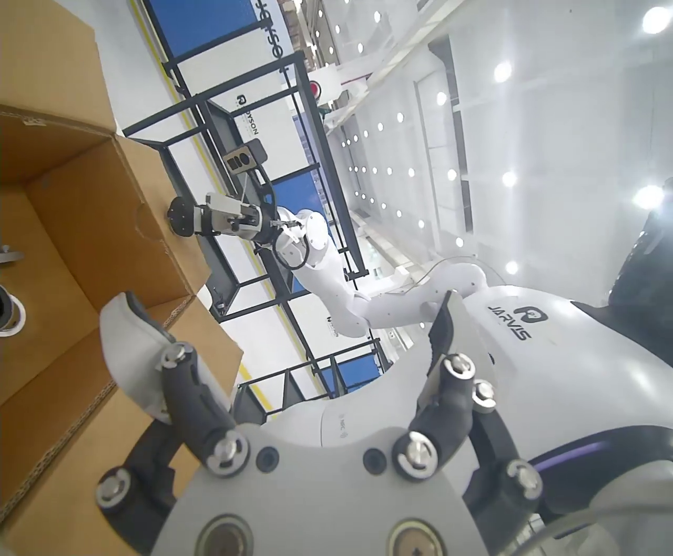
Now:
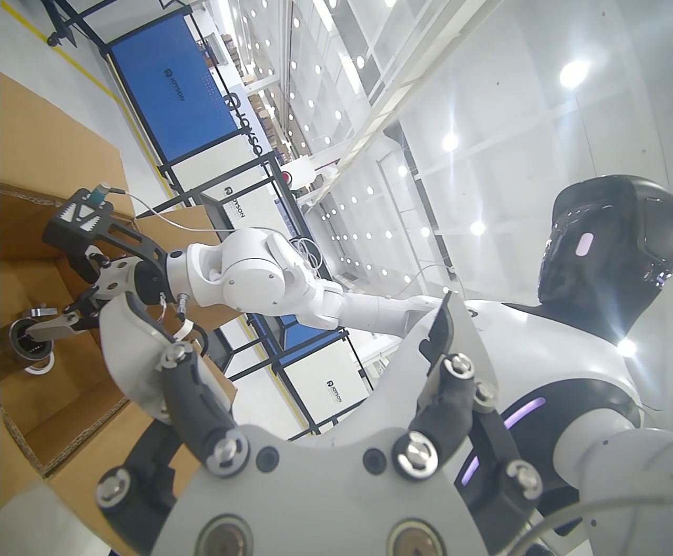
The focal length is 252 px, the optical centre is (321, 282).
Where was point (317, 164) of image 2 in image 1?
[344, 76]
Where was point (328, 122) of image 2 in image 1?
[364, 25]
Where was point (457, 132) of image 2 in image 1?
[512, 61]
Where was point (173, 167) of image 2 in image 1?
[180, 65]
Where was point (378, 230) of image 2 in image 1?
[400, 166]
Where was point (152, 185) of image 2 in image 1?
[156, 85]
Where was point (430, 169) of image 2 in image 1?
[473, 101]
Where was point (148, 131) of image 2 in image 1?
[150, 18]
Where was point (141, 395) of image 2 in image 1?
on the gripper
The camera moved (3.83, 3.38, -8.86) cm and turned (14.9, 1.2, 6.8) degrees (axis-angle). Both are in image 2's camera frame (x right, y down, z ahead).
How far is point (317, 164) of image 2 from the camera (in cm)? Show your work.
Same point in image 1: (344, 76)
Lens distortion: too large to triangulate
Depth by eye ≈ 643.8 cm
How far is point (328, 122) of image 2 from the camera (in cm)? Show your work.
Same point in image 1: (364, 25)
Lens distortion: too large to triangulate
Depth by eye ≈ 656.6 cm
